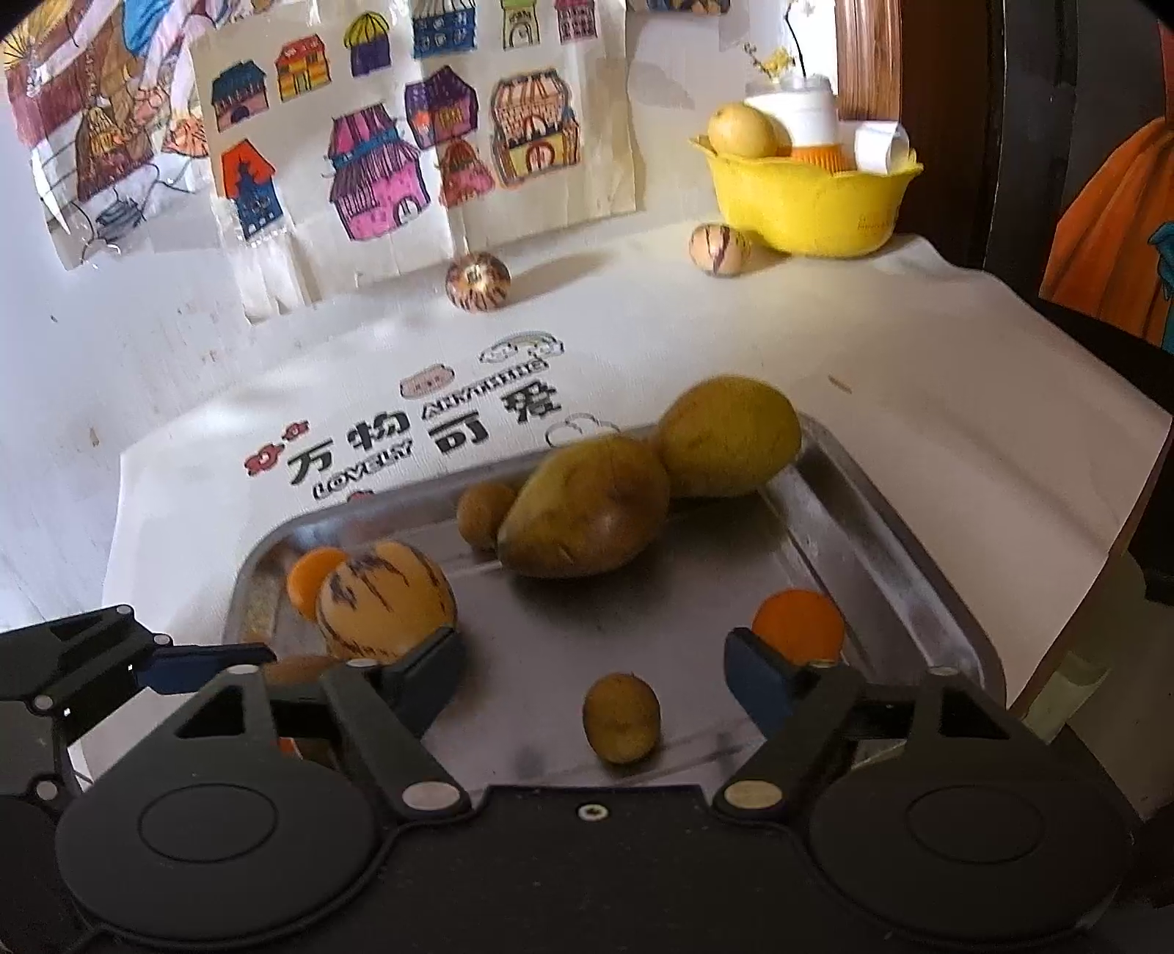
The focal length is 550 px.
check: width of the small yellow-brown fruit near (x=621, y=710) < 5 cm?
Answer: yes
The tray near (x=821, y=528) is how far from the small yellow-brown fruit near (x=621, y=710)?
Answer: 12.9 cm
The yellow bowl near (x=797, y=207) — depth?
Answer: 37.2 cm
Compute the depth of the small yellow-brown fruit near (x=621, y=710) in camera coordinates.
Answer: 16.2 cm
